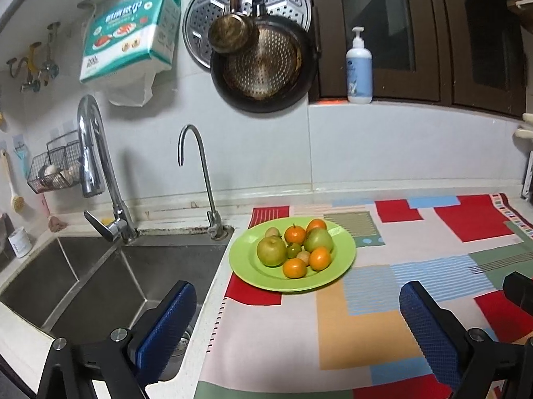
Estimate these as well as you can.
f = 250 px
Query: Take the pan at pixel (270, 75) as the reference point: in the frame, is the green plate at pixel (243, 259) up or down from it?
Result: Down.
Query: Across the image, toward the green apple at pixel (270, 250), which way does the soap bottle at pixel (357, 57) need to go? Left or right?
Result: Left.
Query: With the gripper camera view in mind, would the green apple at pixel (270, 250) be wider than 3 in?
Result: No.
